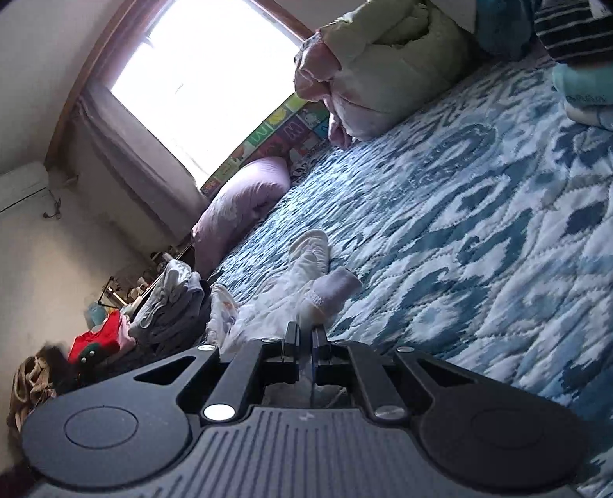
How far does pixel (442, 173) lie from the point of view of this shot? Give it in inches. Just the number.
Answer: 13.1
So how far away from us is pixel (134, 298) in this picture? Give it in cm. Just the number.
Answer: 189.4
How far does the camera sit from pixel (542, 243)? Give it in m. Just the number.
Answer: 0.139
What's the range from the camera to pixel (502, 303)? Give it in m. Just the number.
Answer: 0.139
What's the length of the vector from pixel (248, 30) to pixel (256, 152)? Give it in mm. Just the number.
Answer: 904
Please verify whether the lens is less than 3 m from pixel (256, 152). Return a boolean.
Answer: true
